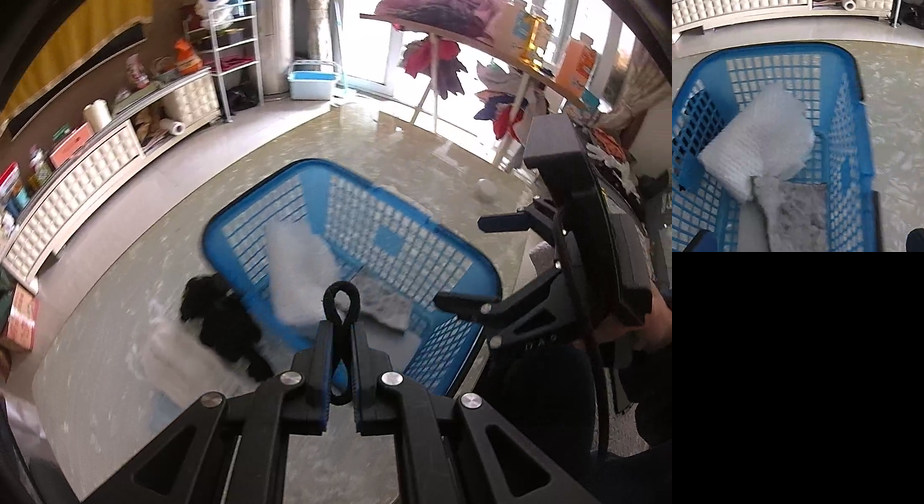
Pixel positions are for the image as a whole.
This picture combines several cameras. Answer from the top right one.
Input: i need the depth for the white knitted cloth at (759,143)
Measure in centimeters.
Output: Approximately 25.4 cm.
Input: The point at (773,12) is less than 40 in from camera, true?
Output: no
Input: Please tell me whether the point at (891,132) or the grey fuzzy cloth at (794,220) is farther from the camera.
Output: It would be the point at (891,132).
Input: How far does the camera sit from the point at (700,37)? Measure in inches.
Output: It's 61.4 in away.
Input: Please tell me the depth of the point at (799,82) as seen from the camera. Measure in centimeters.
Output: I'd estimate 28.3 cm.
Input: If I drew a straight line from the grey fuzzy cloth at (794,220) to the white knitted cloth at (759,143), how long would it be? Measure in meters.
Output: Straight line: 0.096 m.
